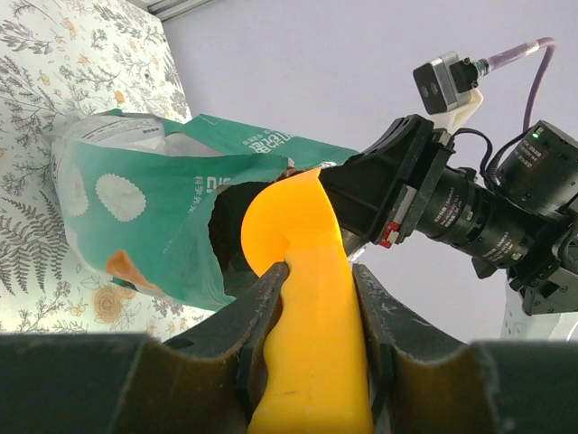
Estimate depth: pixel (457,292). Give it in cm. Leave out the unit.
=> 77.6
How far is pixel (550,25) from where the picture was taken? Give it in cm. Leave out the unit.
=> 64.9
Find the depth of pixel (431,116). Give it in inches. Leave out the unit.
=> 12.8
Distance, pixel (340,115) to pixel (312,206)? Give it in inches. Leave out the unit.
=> 25.9
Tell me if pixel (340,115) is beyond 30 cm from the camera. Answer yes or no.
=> yes
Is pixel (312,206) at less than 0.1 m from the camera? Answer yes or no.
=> no
